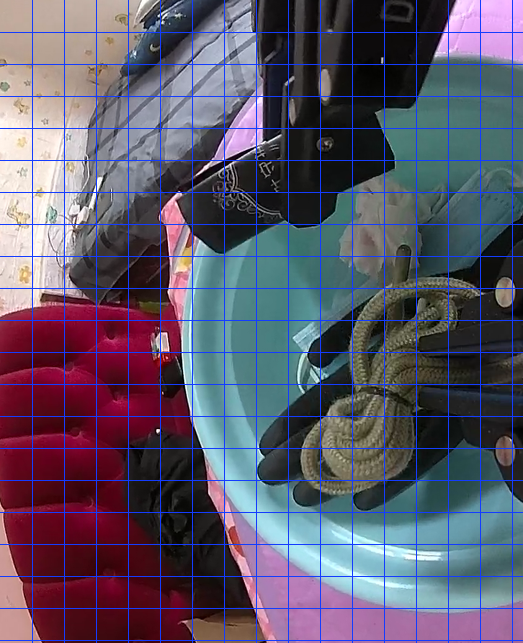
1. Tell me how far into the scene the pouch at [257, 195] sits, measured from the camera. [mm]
129mm
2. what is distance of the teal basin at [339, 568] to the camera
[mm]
146mm
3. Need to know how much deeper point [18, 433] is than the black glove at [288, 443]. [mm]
610mm
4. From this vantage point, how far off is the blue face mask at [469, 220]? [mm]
200mm
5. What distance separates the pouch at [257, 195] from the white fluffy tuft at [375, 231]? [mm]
110mm
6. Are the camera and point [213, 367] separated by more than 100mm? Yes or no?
Yes
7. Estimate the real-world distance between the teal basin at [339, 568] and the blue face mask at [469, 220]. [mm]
207mm
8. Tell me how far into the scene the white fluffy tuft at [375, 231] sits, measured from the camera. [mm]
215mm
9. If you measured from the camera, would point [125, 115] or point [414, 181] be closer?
Point [414, 181]
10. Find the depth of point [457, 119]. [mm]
173mm
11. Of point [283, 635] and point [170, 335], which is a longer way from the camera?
Point [170, 335]
